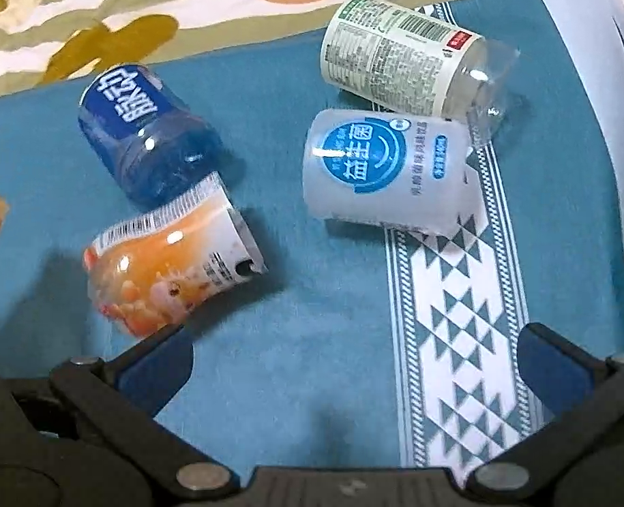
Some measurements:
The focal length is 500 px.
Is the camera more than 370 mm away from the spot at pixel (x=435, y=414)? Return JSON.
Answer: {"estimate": false}
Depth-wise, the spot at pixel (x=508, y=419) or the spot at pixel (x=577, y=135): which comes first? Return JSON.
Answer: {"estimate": "spot at pixel (x=508, y=419)"}
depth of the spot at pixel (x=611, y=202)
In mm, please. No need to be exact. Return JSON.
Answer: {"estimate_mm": 256}
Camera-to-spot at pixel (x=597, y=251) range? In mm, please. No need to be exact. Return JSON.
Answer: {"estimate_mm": 249}
